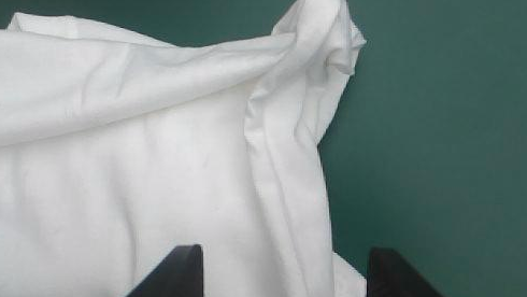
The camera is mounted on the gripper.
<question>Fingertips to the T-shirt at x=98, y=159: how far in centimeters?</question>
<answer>Approx. 14.3 centimetres</answer>
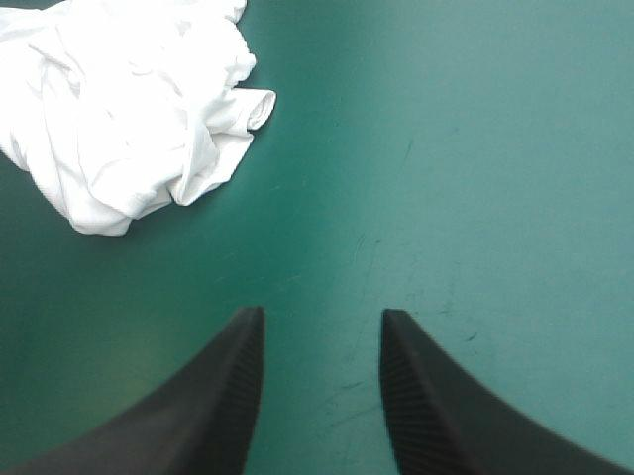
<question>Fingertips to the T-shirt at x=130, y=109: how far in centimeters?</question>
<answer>Approx. 31.9 centimetres</answer>
